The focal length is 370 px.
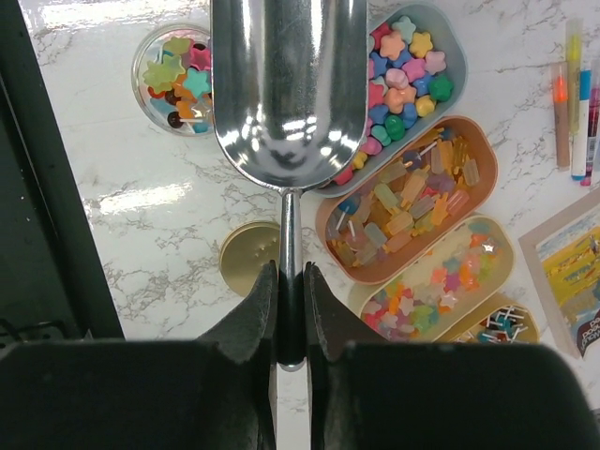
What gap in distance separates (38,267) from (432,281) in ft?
1.355

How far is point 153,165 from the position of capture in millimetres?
342

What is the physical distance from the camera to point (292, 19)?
0.129 metres

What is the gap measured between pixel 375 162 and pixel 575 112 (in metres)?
0.249

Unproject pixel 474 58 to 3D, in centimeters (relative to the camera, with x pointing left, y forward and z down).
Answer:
(-18.1, 37.3, -17.2)

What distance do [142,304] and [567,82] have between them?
513 mm

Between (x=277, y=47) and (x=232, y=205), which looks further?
(x=232, y=205)

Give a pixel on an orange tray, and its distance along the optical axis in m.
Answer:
(412, 202), 0.381 m

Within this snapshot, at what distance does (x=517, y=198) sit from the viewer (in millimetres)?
431

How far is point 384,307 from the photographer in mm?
410

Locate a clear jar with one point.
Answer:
[178,75]

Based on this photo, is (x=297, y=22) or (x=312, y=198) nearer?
(x=297, y=22)

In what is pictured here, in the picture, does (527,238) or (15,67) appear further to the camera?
(527,238)

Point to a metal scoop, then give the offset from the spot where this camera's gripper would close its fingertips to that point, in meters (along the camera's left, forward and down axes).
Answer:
[289,94], offset (0.001, -0.016, -0.069)

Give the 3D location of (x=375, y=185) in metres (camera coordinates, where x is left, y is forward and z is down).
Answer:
(-0.078, 0.371, -0.041)

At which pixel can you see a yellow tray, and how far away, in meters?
(441, 281), 0.427 meters

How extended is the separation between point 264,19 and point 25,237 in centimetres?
32.9

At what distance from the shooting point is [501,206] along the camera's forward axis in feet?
1.411

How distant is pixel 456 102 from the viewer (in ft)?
1.102

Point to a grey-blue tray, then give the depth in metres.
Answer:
[448,56], 0.342 metres

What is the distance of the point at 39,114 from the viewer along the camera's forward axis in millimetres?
315

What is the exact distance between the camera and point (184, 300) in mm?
386
